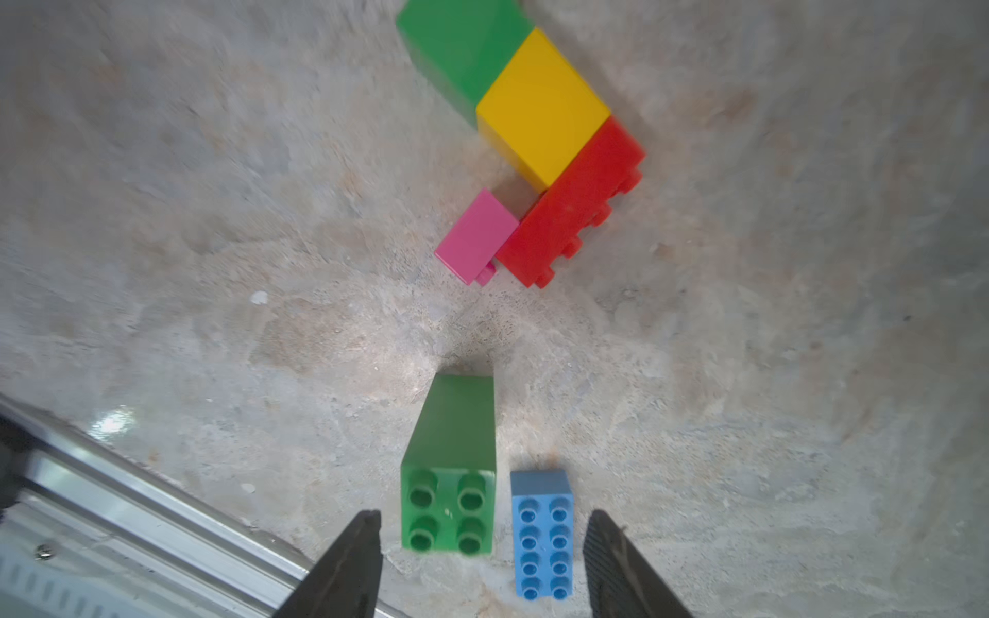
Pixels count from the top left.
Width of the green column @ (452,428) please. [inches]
1.2 inches
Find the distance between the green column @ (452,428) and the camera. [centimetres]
13.6 centimetres
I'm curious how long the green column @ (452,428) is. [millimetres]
77 millimetres
